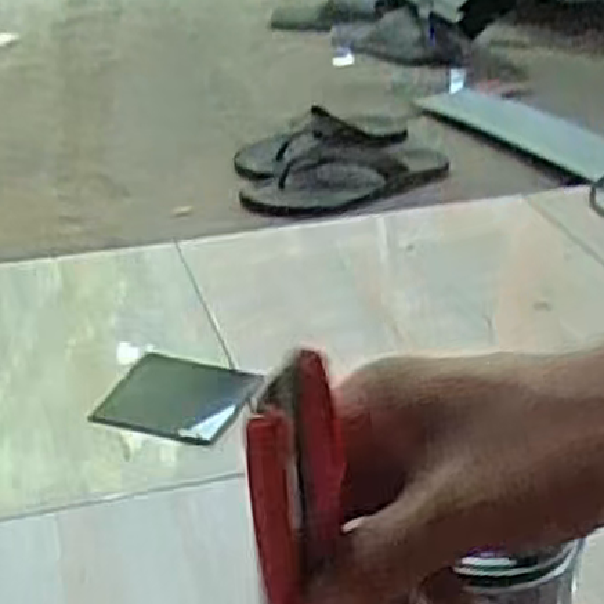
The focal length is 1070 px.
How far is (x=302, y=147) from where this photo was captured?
1326 millimetres

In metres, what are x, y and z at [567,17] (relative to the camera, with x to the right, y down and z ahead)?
(0.462, -0.495, 1.858)

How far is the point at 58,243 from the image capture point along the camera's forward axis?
1.141 metres

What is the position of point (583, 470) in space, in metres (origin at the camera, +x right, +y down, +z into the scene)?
(0.082, 0.049, 0.308)

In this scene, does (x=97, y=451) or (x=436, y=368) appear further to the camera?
(x=97, y=451)

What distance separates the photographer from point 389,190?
1.270 metres

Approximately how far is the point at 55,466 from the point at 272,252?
1.590 feet

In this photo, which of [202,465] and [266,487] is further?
[202,465]

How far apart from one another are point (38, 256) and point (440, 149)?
1.867 ft

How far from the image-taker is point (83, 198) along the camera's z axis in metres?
1.258

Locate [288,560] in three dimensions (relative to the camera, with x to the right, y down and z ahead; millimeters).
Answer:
(-4, 76, 313)

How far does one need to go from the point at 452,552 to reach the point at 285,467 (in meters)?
0.056

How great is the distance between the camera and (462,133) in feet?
4.849

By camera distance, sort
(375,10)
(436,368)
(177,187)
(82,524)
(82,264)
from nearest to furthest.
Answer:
1. (436,368)
2. (82,524)
3. (82,264)
4. (177,187)
5. (375,10)

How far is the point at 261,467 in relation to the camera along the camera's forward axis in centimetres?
30.3

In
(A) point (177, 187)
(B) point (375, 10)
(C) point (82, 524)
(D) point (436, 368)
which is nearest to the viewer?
(D) point (436, 368)

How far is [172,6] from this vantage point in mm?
2162

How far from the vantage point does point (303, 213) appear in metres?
1.238

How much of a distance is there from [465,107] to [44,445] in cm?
97.9

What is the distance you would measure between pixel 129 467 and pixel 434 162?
73.0cm

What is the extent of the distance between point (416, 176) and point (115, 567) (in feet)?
2.407

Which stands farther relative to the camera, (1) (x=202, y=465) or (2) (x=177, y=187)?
(2) (x=177, y=187)

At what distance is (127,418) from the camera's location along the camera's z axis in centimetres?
83.3
